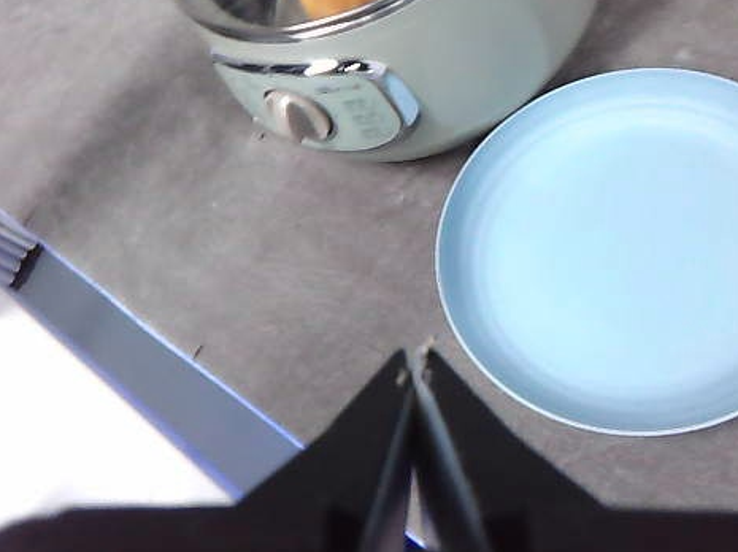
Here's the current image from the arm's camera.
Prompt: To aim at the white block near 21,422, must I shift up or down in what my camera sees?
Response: down

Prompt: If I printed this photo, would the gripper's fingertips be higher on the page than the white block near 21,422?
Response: yes

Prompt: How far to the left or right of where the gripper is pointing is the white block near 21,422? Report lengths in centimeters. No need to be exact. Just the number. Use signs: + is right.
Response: -26

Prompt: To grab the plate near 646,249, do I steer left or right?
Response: right

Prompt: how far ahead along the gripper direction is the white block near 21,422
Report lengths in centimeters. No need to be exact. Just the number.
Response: 28

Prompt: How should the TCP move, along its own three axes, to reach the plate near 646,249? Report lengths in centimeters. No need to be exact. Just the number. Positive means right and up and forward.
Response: (12, -7, 23)

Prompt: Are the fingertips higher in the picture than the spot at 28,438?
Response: yes

